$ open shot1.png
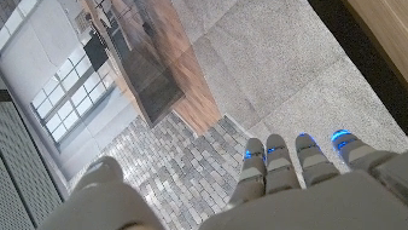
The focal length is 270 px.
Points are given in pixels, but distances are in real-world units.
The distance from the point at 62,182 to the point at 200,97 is 49.0 centimeters.
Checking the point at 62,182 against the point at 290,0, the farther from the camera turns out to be the point at 62,182.
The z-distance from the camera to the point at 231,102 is 58.3 centimeters.
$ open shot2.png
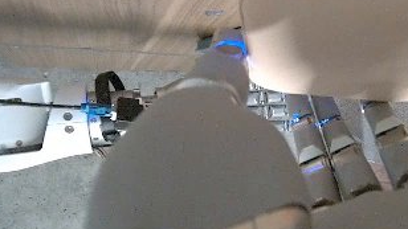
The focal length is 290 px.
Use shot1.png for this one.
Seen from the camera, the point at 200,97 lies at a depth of 60.8 centimeters.
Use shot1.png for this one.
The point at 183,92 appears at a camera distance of 62.5 centimeters.
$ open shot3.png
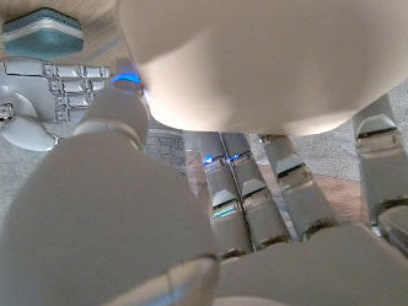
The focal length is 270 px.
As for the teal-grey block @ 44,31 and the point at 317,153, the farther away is the point at 317,153.
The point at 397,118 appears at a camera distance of 43.0 centimeters.
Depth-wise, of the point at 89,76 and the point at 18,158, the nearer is the point at 89,76.
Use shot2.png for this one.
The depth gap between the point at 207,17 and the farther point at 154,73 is 43.0 centimeters.
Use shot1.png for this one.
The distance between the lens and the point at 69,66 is 75.3 centimeters.
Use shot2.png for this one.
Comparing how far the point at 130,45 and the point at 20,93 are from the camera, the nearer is the point at 20,93.
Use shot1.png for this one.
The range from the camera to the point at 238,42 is 57.3 centimeters.
